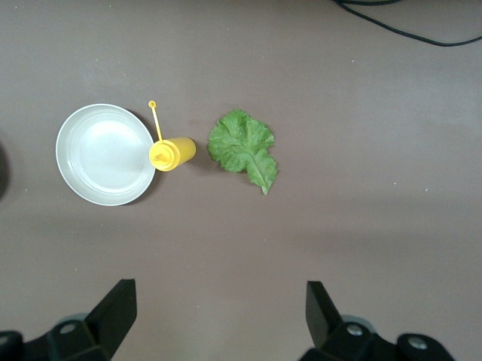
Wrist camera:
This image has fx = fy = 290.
[request] Looking at this shot, is the tipped yellow squeeze bottle on the left side of the fingertips? Yes or no?
[reply] Yes.
[request] Does the green lettuce leaf lie more than 20 centimeters away from the gripper's fingertips in a direct line? Yes or no?
[reply] Yes.
